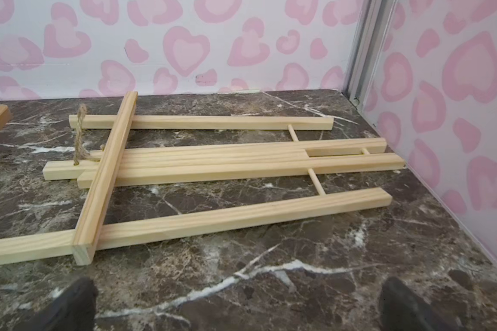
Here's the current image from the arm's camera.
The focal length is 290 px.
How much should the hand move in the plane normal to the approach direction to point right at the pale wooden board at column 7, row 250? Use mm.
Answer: left: 173, down: 86
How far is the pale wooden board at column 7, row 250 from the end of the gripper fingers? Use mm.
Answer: 215
